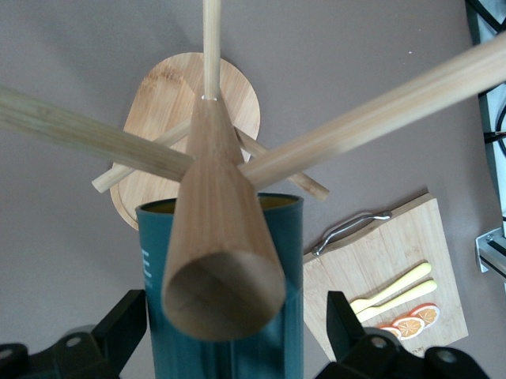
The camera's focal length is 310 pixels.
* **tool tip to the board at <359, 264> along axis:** 26.4 cm
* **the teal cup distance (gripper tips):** 5.3 cm
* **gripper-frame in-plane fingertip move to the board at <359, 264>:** right: 15.7 cm; down: 6.3 cm
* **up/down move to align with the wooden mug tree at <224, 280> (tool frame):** up: 5.5 cm
